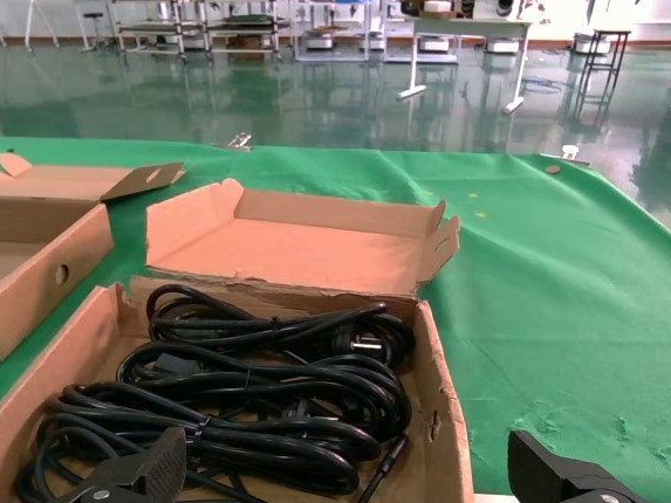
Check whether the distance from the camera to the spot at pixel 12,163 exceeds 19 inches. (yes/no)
Yes
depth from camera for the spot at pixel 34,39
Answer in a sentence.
The spot at pixel 34,39 appears at a camera distance of 214.2 inches.
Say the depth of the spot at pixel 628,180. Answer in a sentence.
The spot at pixel 628,180 appears at a camera distance of 88.4 inches.
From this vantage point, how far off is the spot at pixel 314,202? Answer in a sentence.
The spot at pixel 314,202 is at a depth of 20.5 inches.
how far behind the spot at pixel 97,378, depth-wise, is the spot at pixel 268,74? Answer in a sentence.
With the spot at pixel 97,378 set to zero depth, the spot at pixel 268,74 sits at 152.3 inches.
